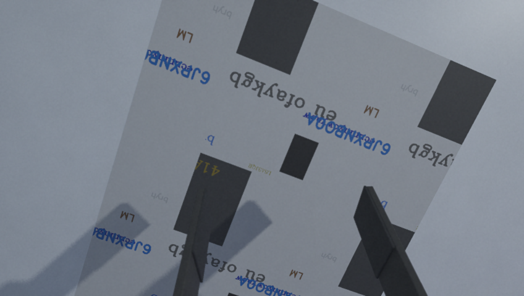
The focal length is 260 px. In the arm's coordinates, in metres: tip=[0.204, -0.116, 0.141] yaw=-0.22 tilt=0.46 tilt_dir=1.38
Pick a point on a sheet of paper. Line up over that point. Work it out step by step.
Sheet of paper: pixel (274, 148)
Spot straight below the gripper: (278, 177)
Offset right in the image ≈ -0.002 m
Offset up in the image ≈ 0.020 m
Image right, in the arm's axes = (cos(yaw), sin(yaw)) = (cos(-0.22), sin(-0.22)) = (0.976, -0.218)
Image up, in the arm's axes = (-sin(yaw), cos(yaw)) = (0.218, 0.976)
Move = offset right × image right + offset up × image up = -0.002 × (0.976, -0.218) + 0.020 × (0.218, 0.976) = (0.002, 0.020) m
Target = tip + move = (0.204, -0.116) + (0.002, 0.020) = (0.206, -0.096) m
Length of the move = √(0.002² + 0.020²) = 0.02010 m
Lined up before moving (within 0.02 m)? 0.02010 ≥ 0.02, so no
